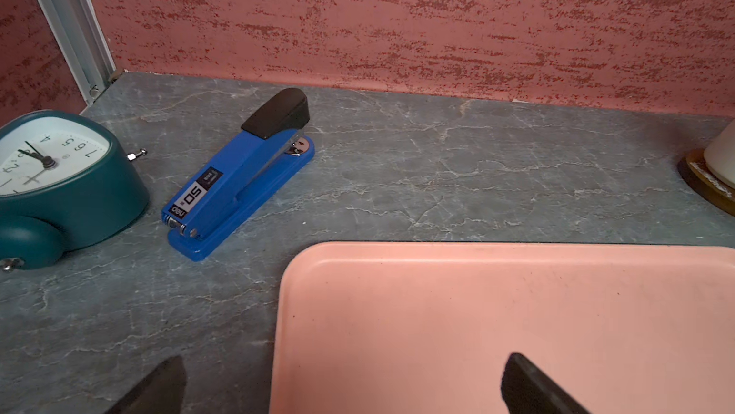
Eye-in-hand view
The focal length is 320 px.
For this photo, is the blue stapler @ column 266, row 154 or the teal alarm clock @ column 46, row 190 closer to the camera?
the teal alarm clock
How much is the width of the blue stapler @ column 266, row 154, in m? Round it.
approximately 0.05m
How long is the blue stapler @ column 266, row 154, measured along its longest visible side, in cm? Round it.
approximately 15cm
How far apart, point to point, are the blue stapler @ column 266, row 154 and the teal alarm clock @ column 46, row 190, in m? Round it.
approximately 0.13m
